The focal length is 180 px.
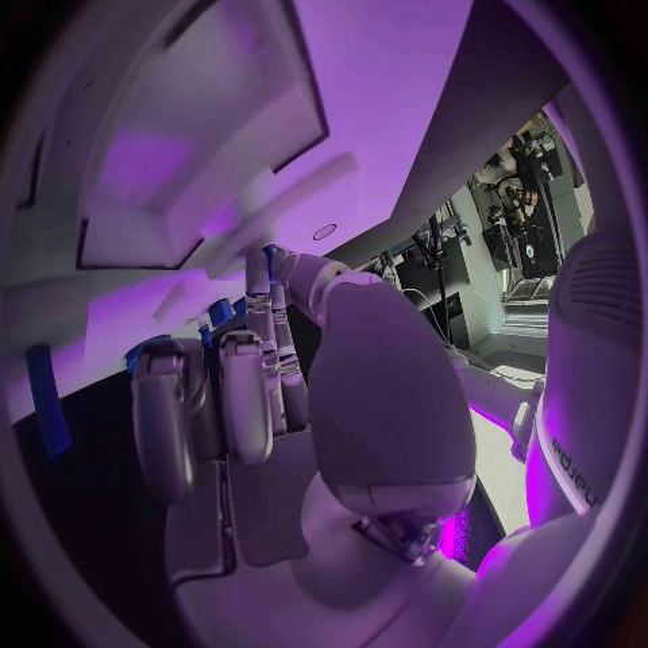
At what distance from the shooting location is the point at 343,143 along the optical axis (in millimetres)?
67

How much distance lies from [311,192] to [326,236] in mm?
77

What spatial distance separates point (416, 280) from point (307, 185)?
1504 mm

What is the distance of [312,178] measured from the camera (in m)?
0.080

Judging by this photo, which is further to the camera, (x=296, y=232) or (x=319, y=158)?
(x=296, y=232)

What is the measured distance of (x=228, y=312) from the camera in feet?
0.545

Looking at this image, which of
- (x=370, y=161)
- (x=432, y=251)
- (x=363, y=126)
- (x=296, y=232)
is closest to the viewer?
(x=363, y=126)

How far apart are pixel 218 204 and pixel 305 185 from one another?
51 mm

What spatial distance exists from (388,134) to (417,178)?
4.36 inches

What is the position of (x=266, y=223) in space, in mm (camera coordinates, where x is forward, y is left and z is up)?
(92, 29, 44)

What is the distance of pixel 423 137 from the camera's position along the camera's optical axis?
7.6 cm

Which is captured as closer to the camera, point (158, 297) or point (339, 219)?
point (158, 297)

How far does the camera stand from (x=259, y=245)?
109 mm

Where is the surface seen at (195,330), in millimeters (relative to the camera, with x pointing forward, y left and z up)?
(229, 180, -7)

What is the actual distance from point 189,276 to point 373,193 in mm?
144

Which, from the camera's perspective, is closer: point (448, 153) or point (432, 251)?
point (448, 153)

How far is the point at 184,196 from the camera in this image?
0.035 metres

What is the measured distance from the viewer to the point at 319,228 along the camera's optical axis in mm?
135

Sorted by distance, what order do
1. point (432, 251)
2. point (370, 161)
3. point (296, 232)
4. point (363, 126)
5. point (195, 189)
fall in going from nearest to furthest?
point (195, 189)
point (363, 126)
point (370, 161)
point (296, 232)
point (432, 251)

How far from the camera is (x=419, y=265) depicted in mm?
1307

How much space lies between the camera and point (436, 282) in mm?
1257

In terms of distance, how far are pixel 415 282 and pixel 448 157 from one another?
140.3 centimetres

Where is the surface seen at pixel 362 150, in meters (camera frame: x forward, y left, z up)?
(0.076, -0.022, 0.071)
